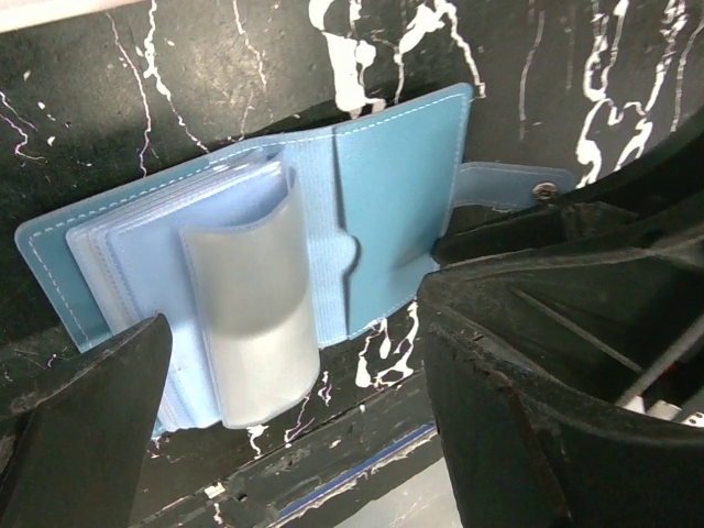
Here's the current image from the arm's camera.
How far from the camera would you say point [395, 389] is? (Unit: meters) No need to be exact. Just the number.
0.29

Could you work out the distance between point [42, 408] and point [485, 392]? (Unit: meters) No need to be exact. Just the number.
0.08

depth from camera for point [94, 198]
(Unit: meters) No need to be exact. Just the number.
0.13

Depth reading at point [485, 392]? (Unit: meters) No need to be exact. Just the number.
0.10

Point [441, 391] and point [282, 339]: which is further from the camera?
point [282, 339]

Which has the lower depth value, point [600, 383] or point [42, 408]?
point [42, 408]

